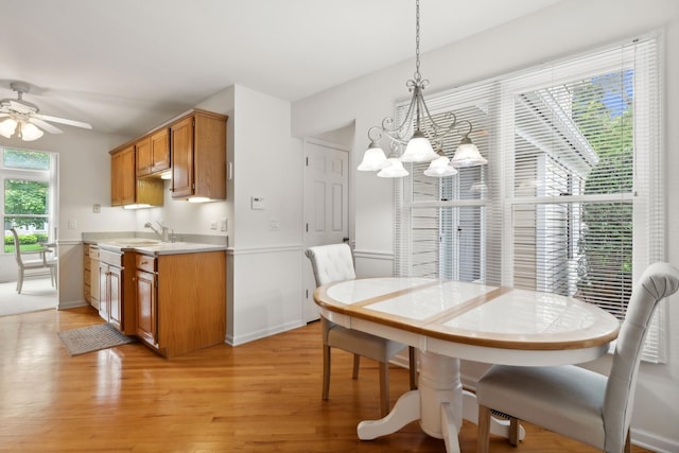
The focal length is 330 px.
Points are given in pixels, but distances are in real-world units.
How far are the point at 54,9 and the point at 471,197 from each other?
2.92 meters

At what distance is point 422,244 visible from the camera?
2.62m

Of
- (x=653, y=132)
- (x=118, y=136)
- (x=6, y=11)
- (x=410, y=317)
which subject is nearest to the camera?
(x=410, y=317)

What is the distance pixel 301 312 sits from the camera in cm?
367

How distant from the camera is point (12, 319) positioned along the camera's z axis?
12.3 feet

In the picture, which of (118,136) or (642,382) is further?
(118,136)

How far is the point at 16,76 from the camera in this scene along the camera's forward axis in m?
2.91

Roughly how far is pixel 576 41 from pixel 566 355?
1.78 metres

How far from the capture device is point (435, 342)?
1252mm

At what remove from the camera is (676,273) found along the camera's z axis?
109 cm

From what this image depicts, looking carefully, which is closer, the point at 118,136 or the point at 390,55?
the point at 390,55

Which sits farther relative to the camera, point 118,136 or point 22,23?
point 118,136

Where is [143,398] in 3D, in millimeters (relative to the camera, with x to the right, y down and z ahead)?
(-1267, 1113, 2131)

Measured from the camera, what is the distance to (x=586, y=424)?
1.15 meters

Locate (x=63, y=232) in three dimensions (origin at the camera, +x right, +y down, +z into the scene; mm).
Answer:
(-3658, 84, 4355)

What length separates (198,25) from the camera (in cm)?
221

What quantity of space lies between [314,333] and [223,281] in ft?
3.52

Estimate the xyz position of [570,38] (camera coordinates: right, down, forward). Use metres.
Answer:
(1.34, -1.09, 1.90)

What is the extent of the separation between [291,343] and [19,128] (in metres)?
3.27

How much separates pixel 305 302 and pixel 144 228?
284 cm

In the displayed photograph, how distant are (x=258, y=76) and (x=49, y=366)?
2.91m

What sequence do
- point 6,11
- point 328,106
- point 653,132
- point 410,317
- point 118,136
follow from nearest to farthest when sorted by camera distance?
point 410,317
point 653,132
point 6,11
point 328,106
point 118,136

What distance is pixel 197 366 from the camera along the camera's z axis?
8.60ft
